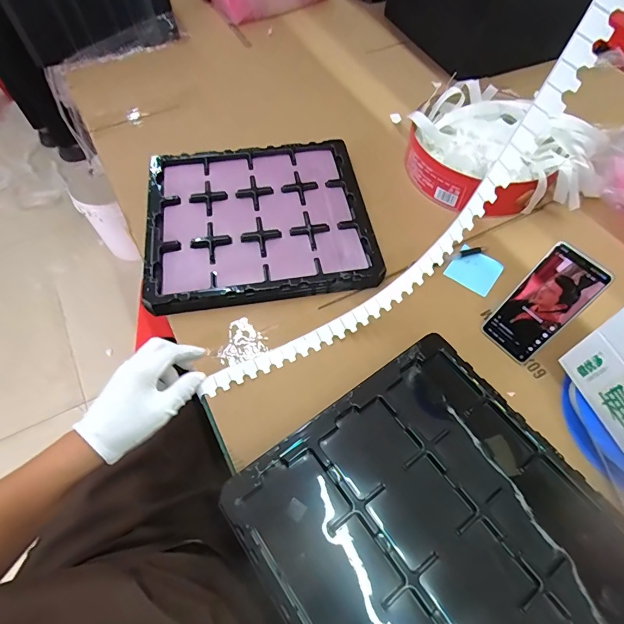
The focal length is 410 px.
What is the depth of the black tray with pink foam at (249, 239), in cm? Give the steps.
Edge pixels: (142, 285), (383, 260)
True size across the view ~ 42.1 cm
Size in pixels = sqrt((383 - 142)**2 + (285 - 260)**2) = 242 px
Depth = focal length * true size / size in pixels = 410 * 42.1 / 242 = 71.3 cm
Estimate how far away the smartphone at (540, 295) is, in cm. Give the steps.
Edge pixels: (589, 258), (502, 351)
True size across the view ~ 17.3 cm
Size in pixels = sqrt((589 - 502)**2 + (351 - 258)**2) = 127 px
Depth = focal length * true size / size in pixels = 410 * 17.3 / 127 = 55.9 cm
